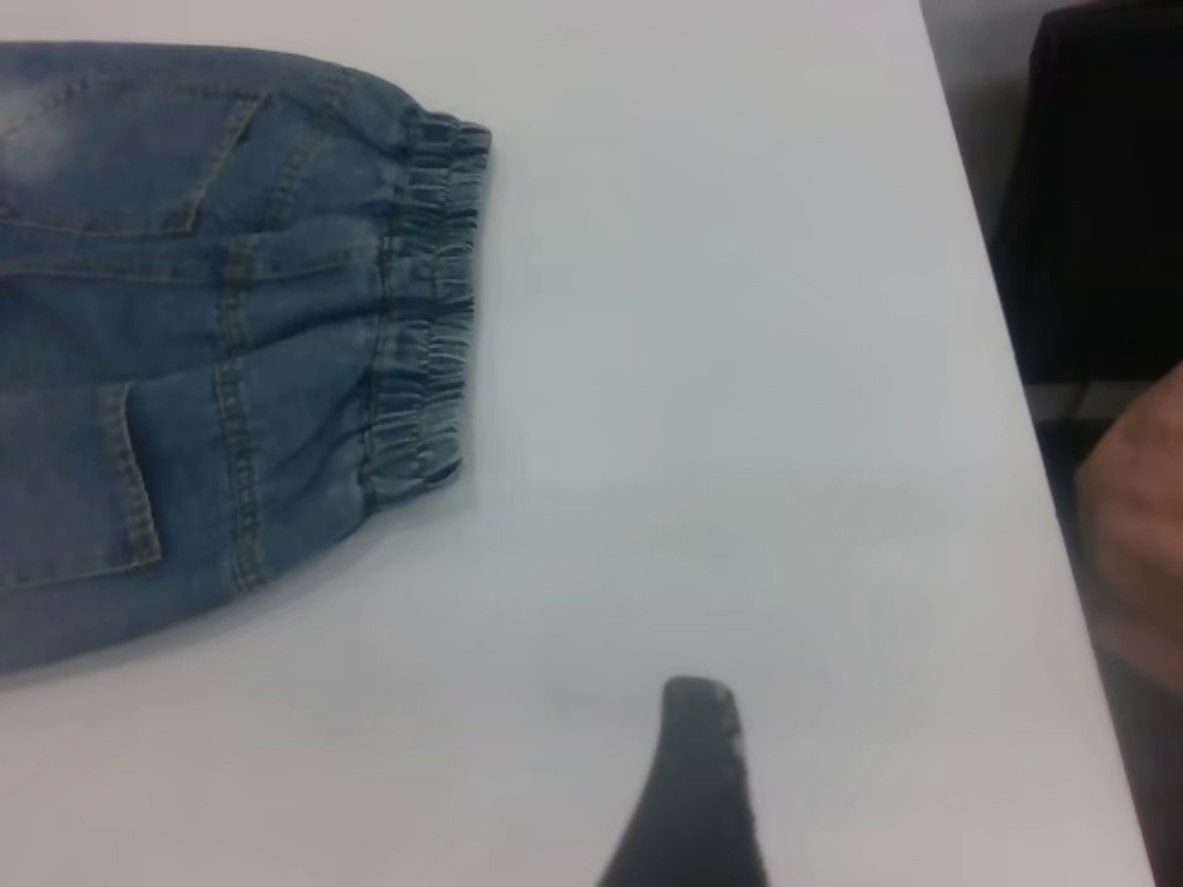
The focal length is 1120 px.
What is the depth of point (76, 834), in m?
0.400
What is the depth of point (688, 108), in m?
0.591
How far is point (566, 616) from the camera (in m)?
0.438
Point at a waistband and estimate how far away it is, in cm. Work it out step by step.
Location: (426, 316)
Opposite edges: (381, 309), (472, 318)
Span in pixels = √((472 − 381)² + (318 − 309)²) = 91 px
Physical span ≈ 4.1 cm
Depth = focal length × physical span ÷ span in pixels = 1120 × 4.1 ÷ 91 = 50.5 cm
